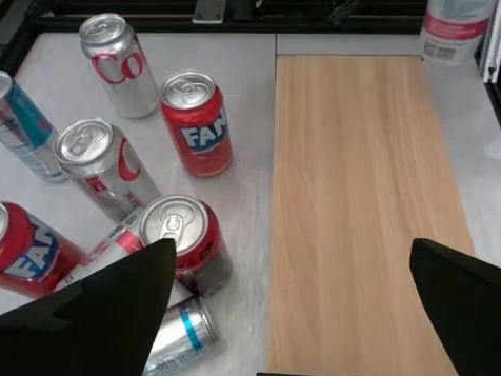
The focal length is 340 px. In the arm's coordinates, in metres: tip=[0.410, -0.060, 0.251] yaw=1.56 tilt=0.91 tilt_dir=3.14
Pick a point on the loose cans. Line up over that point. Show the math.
Loose cans: at (195, 122)
Going straight down, the gripper lands at: (276, 349)
Offset right in the image ≈ -0.075 m
Offset up in the image ≈ 0.193 m
Image right, in the arm's axes = (cos(yaw), sin(yaw)) = (cos(1.56), sin(1.56)) = (0.011, 1.000)
Image up, in the arm's axes = (-sin(yaw), cos(yaw)) = (-1.000, 0.011)
Move = offset right × image right + offset up × image up = -0.075 × (0.011, 1.000) + 0.193 × (-1.000, 0.011) = (-0.194, -0.073) m
Target = tip + move = (0.410, -0.060) + (-0.194, -0.073) = (0.216, -0.133) m
Distance to move = √((-0.194)² + (-0.073)²) = 0.207 m
Lined up before the move (within 0.02 m)? 0.207 ≥ 0.02, so no
